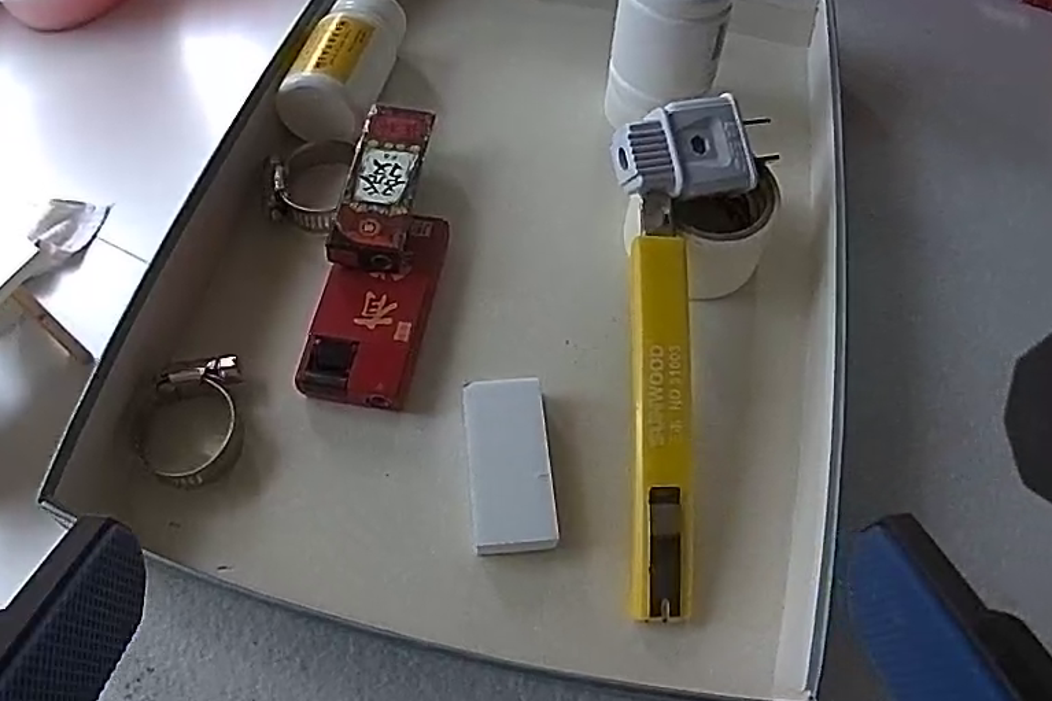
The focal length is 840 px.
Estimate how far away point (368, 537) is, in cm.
22.8
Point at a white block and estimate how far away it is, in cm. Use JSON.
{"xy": [510, 467], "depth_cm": 23.0}
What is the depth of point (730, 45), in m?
0.349
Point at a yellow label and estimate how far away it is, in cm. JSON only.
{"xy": [339, 61], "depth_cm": 29.2}
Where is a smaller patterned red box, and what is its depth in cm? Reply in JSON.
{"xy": [388, 183], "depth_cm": 27.2}
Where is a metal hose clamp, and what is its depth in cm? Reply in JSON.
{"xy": [194, 425], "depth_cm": 24.6}
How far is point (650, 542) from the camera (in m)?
0.215
